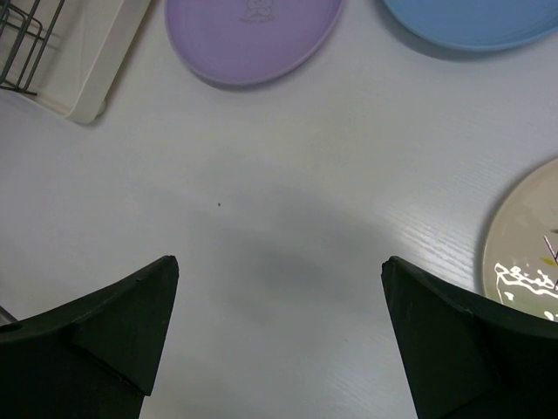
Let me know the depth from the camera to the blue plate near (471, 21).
roughly 11.9 in

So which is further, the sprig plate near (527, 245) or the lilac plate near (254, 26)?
the lilac plate

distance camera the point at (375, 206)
roughly 12.6 in

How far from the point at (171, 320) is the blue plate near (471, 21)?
roughly 16.2 in

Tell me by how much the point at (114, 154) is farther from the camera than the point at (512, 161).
roughly 4.5 in

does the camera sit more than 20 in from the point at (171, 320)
no

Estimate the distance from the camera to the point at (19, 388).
roughly 2.4 in

